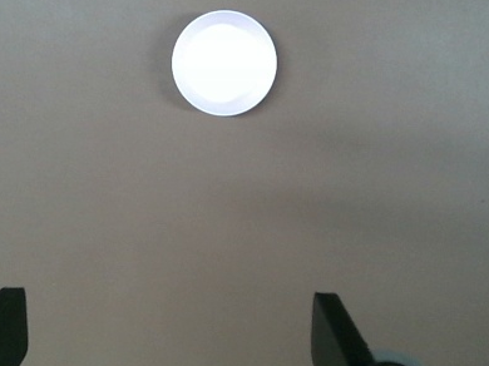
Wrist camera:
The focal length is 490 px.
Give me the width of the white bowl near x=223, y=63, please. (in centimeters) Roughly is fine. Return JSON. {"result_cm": 12}
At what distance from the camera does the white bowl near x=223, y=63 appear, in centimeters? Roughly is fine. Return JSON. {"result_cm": 58}
